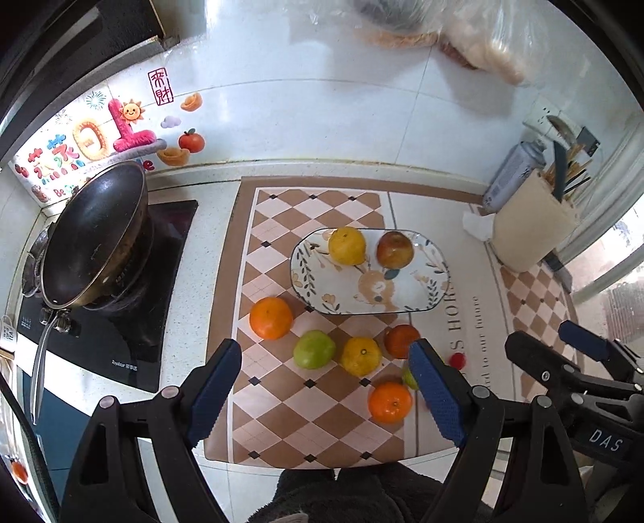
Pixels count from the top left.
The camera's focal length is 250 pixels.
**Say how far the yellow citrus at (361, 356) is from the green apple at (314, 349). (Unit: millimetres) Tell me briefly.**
Just about 62 millimeters.

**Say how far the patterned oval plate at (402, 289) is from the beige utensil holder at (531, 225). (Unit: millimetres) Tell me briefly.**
Just about 300 millimeters.

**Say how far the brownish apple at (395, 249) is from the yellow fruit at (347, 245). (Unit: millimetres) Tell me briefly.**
Just about 77 millimeters.

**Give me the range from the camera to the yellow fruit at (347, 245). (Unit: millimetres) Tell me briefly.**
Roughly 370 millimeters from the viewpoint.

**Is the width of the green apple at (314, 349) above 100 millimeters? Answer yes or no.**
No.

